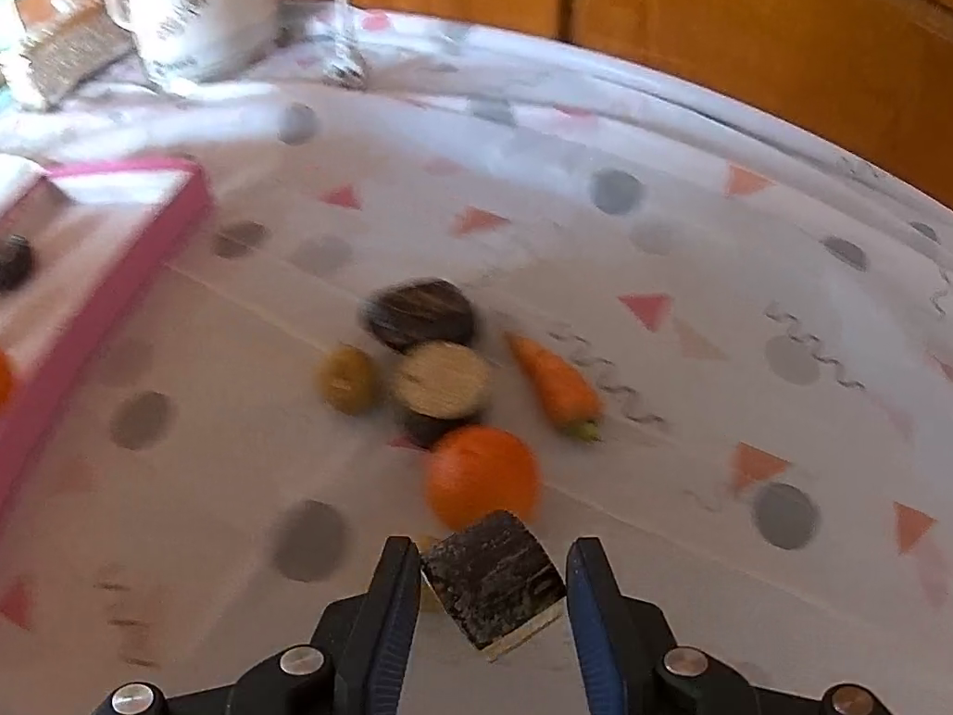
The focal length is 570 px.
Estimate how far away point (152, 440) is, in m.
0.213
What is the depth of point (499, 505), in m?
0.178
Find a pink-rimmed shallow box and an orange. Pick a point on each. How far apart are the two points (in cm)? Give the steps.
Pink-rimmed shallow box: pixel (110, 216), depth ≈ 30.3 cm
Orange: pixel (481, 471), depth ≈ 18.0 cm
Gap across the image ≈ 28.9 cm
Depth gap = 30.3 − 18.0 = 12.3 cm
Distance = √(gap across the image² + depth gap²) = √(28.9² + 12.3²) = 31.4 cm
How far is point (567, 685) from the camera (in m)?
0.168
